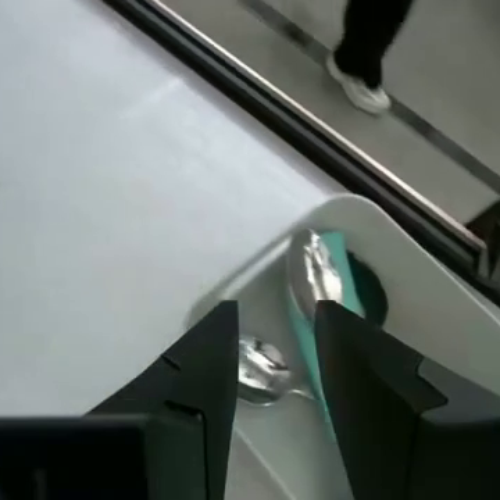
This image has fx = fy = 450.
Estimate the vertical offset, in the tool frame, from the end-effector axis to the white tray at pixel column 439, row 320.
8.1 centimetres down

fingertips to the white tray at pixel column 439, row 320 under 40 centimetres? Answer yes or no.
Yes

